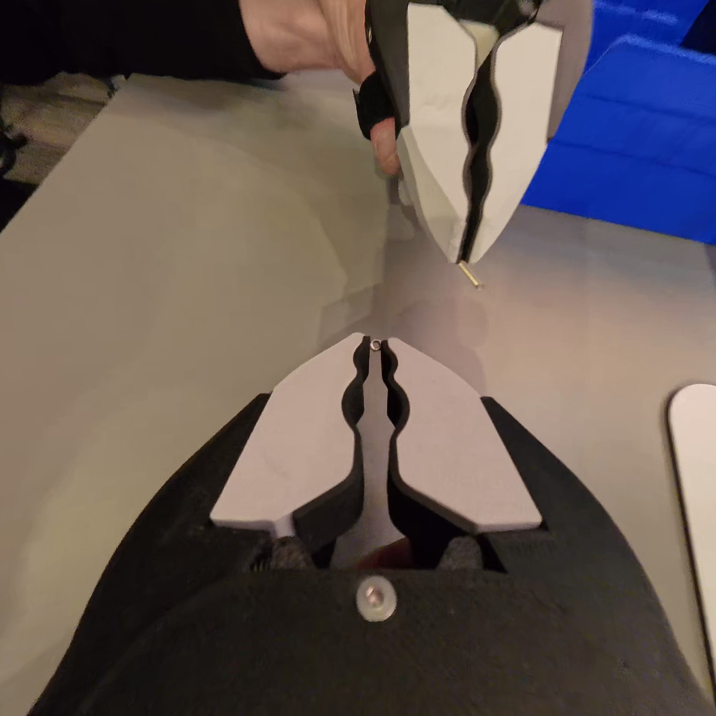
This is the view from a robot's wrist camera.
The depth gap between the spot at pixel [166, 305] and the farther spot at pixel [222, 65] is 64 millimeters.
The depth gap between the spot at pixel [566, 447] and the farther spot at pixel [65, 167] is 51 millimeters.
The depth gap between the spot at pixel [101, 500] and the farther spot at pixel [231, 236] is 62 millimeters.
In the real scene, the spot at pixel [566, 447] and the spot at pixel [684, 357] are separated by 109 millimeters, point to point.
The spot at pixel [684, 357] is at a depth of 203 millimeters.
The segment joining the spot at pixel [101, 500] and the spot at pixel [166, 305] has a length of 99 millimeters.
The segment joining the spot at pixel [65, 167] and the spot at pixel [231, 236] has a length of 115 millimeters.
